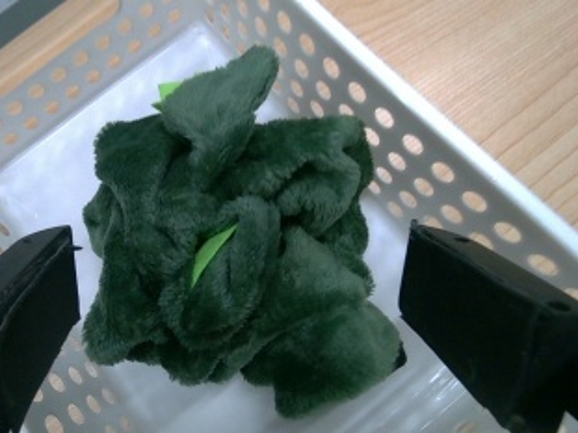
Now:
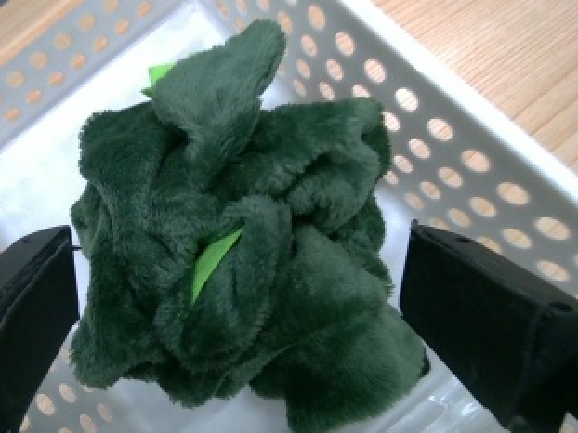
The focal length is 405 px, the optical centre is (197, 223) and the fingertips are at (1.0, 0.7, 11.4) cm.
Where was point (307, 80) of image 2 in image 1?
[300, 99]
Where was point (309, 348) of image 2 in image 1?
[295, 337]
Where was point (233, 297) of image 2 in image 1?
[227, 283]
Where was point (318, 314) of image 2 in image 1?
[303, 304]
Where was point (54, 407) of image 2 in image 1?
[64, 386]
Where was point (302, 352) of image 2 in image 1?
[289, 340]
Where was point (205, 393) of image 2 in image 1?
[201, 372]
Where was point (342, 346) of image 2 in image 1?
[325, 334]
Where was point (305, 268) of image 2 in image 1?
[292, 263]
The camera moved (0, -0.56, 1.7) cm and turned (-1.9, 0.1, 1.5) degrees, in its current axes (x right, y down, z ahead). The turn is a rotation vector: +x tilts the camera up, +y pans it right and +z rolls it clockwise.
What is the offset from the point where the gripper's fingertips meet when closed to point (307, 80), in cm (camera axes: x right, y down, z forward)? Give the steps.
Match in image 1: (300, 99)
Lens distortion: small
With the camera's turn undone = (300, 99) rotated by (1.9, -0.1, -1.5) degrees = (297, 82)
Parallax in x = 297 - 307 = -10 px
Pixels from centre = 297 - 197 = 100 px
Depth = (focal length * move right - pixels from centre * move ahead) / parallax = (405 * 0 - 100 * 1.7) / (-10) = (0 - 170) / (-10) = -170 / (-10) = 17.0 cm
Right of the camera = (x - centre x) * depth / focal length = (307 - 197) * 17.0 / 405 = 4.6 cm
Down from the camera = (y - centre y) * depth / focal length = (80 - 223) * 17.0 / 405 = -6.0 cm
Offset = (right, down, depth) - fingertips = (4.6, -6.0, 17.0) - (1.0, 0.7, 11.4) = (3.6, -6.7, 5.6) cm
Between the fingers? no
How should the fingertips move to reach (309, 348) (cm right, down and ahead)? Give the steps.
Match in image 1: (295, 337)
Lens distortion: small
With the camera's turn undone = (295, 337) rotated by (1.9, -0.1, -1.5) degrees = (296, 320)
Parallax in y = 320 - 348 = -28 px
Pixels from centre = 320 - 223 = 97 px
Depth = (focal length * move down - pixels from centre * move ahead) / parallax = (405 * (-0.56) - 97 * 1.7) / (-28) = (-226.8 - 164.9) / (-28) = -391.7 / (-28) = 14.0 cm
Right of the camera = (x - centre x) * depth / focal length = (309 - 197) * 14.0 / 405 = 3.9 cm
Down from the camera = (y - centre y) * depth / focal length = (348 - 223) * 14.0 / 405 = 4.3 cm
Offset = (right, down, depth) - fingertips = (3.9, 4.3, 14.0) - (1.0, 0.7, 11.4) = (2.9, 3.6, 2.6) cm
Between the fingers? no
